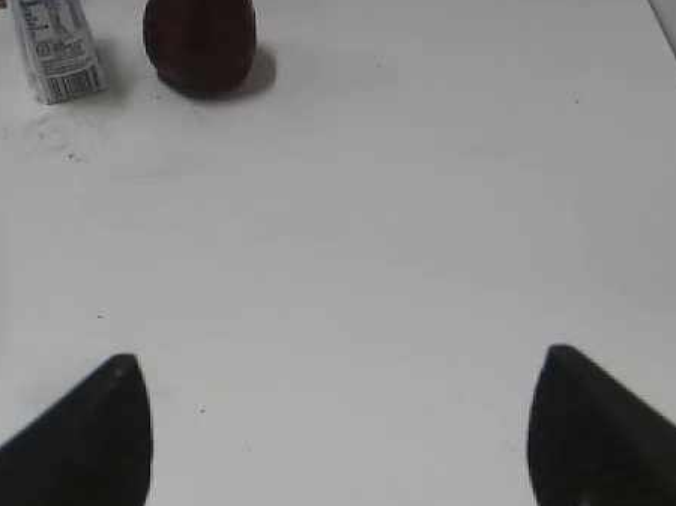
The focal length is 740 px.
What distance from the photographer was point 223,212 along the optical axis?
0.415 meters

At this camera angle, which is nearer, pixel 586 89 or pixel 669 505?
pixel 669 505

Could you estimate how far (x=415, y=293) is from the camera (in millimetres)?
375

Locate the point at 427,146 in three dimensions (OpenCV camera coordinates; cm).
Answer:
(5.4, -6.5, 44.8)

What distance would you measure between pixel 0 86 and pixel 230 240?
0.211 metres

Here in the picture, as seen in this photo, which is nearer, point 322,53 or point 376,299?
point 376,299

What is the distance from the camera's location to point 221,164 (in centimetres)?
44.0

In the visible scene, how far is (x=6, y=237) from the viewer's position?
40.5 centimetres

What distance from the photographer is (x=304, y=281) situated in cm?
38.2

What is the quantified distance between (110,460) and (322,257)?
0.293m

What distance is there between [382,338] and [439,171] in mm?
123

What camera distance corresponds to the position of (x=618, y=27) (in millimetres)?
531

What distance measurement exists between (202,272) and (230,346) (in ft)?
0.163

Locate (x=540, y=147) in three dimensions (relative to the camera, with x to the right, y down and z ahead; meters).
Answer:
(0.123, -0.064, 0.447)

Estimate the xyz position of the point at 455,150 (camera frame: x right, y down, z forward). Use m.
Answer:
(0.071, -0.062, 0.445)

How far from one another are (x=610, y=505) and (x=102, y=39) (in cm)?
50.8

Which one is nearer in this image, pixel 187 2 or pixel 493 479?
pixel 493 479

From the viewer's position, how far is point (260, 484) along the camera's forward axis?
314mm

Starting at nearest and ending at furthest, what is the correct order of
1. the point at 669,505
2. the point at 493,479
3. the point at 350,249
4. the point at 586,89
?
1. the point at 669,505
2. the point at 493,479
3. the point at 350,249
4. the point at 586,89

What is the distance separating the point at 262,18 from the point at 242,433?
32.7 cm

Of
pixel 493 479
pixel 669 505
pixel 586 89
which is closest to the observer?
pixel 669 505

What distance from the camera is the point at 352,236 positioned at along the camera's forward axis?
0.401 meters

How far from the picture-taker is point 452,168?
0.435 meters
